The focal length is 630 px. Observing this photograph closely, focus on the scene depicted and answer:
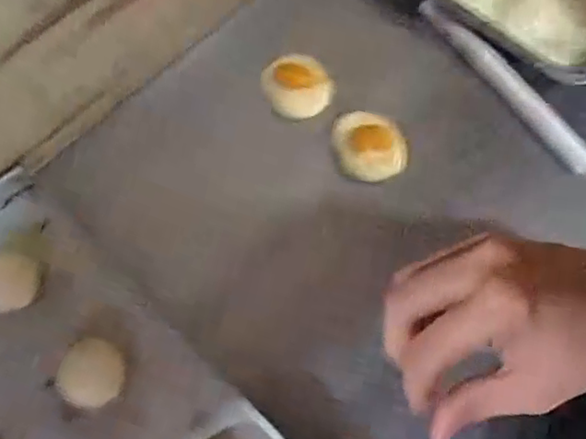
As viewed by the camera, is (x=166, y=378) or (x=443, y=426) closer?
(x=443, y=426)

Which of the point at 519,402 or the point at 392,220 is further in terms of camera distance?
the point at 392,220

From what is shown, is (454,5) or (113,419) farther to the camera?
(454,5)

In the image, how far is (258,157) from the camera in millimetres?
639

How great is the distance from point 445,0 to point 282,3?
0.595ft

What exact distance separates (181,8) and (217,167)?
0.180m

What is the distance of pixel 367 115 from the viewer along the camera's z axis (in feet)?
2.120

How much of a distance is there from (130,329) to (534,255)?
0.411m

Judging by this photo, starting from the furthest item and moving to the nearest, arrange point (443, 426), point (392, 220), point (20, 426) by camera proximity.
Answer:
1. point (392, 220)
2. point (20, 426)
3. point (443, 426)

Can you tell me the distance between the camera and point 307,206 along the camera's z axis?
64.7 cm

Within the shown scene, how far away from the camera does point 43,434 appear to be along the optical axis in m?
0.539

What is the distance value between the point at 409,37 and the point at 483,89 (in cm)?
10.8

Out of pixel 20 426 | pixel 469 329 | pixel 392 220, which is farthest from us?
pixel 392 220

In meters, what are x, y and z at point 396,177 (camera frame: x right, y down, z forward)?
(0.105, -0.043, 0.635)

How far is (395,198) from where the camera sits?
632 mm

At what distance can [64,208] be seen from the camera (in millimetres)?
645

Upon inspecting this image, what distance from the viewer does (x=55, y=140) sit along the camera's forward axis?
63.7 centimetres

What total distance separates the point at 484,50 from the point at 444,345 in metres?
0.472

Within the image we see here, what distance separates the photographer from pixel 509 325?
263mm

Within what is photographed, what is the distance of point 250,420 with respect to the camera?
540 mm

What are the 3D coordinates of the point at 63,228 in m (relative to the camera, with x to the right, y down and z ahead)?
(-0.234, 0.009, 0.643)

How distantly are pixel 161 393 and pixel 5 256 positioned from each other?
20.6 centimetres

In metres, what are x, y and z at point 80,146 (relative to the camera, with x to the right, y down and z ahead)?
(-0.219, -0.075, 0.649)
